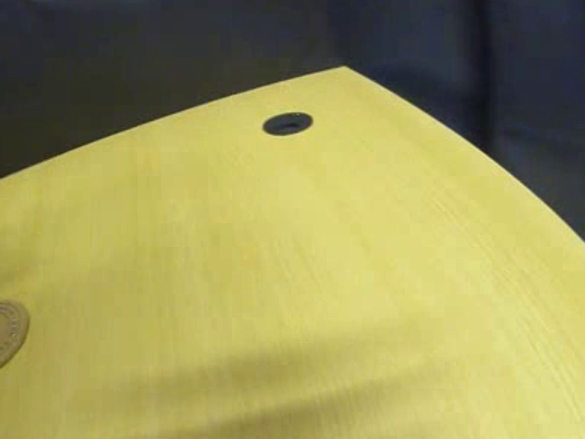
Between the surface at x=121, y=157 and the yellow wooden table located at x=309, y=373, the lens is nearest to the yellow wooden table located at x=309, y=373.
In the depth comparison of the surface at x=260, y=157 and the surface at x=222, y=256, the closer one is the surface at x=222, y=256.
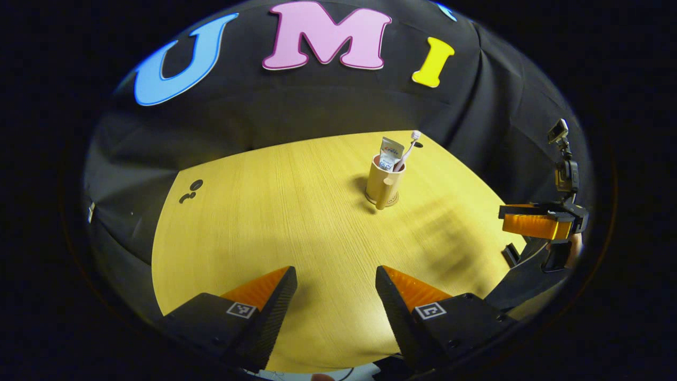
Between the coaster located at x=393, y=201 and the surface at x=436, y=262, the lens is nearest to the surface at x=436, y=262.
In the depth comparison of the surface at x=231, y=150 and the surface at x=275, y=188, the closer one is the surface at x=275, y=188.
